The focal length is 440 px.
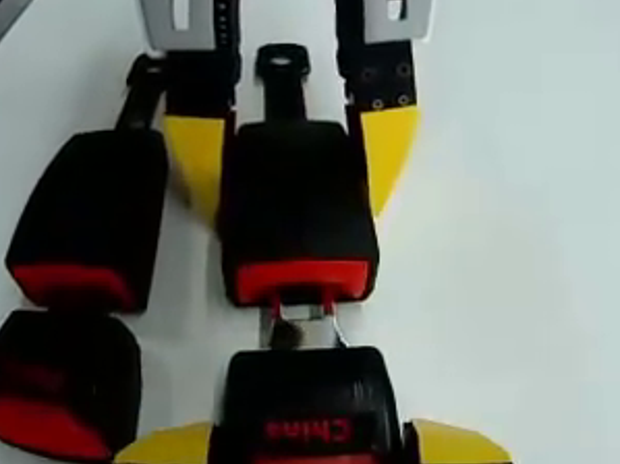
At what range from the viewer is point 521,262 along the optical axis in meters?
0.177

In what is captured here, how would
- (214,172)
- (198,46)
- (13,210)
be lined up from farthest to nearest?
(13,210), (214,172), (198,46)

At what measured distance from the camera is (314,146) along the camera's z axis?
0.526ft

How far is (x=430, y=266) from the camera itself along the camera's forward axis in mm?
173

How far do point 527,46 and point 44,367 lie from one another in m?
0.337

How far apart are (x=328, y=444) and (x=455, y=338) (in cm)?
7.3

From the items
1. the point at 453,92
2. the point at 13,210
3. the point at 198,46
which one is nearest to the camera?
the point at 198,46

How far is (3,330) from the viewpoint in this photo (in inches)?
4.62

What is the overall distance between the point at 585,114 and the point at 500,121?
7.5cm

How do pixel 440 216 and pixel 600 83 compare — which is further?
pixel 600 83

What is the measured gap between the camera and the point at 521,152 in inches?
8.43

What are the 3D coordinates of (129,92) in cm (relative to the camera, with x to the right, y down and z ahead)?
(-9.5, -7.5, 21.3)

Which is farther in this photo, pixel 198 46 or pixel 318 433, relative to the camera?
pixel 198 46

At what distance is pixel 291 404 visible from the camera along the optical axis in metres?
0.111

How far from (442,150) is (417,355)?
106 mm

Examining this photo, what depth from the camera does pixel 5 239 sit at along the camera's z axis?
16.6cm

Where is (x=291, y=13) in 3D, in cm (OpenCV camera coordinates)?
(-1.2, -14.9, 27.5)

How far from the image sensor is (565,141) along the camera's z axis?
0.732 ft

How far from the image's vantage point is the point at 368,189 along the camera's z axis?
0.156 meters

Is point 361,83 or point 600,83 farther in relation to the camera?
point 600,83

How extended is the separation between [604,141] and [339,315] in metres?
0.207

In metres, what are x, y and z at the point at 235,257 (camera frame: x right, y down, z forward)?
(-0.023, 0.008, 0.135)
